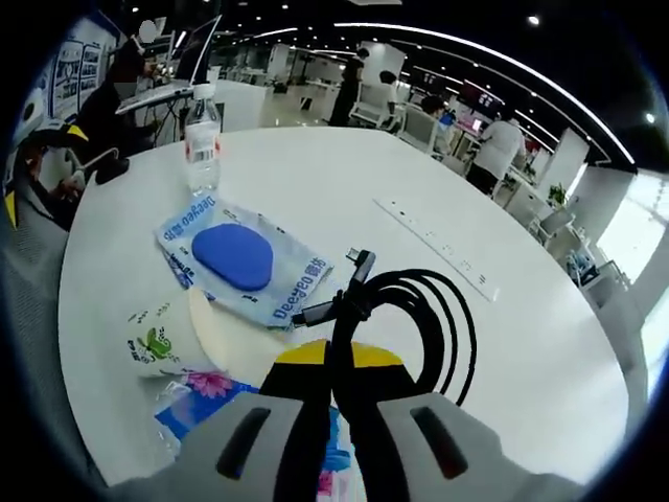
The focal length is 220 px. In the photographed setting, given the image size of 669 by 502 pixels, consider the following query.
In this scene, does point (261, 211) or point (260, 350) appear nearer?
point (260, 350)

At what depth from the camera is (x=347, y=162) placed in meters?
0.53

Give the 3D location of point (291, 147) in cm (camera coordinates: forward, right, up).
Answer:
(52.4, -12.4, 25.6)

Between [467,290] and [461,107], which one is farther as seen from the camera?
[461,107]

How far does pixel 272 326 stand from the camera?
0.19 m

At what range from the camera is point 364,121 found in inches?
101.36

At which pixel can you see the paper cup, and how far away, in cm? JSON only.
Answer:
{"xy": [180, 337], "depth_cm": 10.9}

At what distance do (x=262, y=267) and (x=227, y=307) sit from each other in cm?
6.0

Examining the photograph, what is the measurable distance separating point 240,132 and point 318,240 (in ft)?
1.61

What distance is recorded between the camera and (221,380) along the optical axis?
133 millimetres

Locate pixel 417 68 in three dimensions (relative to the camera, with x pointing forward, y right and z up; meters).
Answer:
(2.531, 1.270, 2.877)

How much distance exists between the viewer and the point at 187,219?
0.24 meters

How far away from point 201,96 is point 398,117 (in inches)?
119.38

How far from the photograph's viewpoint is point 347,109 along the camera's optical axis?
311.0 cm

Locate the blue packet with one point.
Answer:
(214, 406)

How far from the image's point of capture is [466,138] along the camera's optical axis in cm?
268.4

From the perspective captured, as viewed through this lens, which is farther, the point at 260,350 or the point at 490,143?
the point at 490,143

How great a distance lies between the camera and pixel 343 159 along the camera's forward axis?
54.2 cm

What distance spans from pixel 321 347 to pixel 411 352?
152 mm
